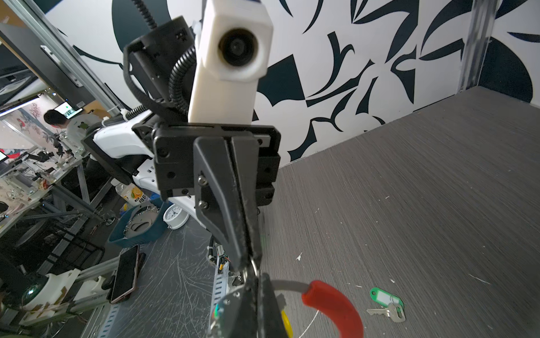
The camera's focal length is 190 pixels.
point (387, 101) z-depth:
26.7 inches.
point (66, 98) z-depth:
19.4 inches.
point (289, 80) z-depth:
23.8 inches.
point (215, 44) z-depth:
3.8 inches.
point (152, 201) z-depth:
30.3 inches.
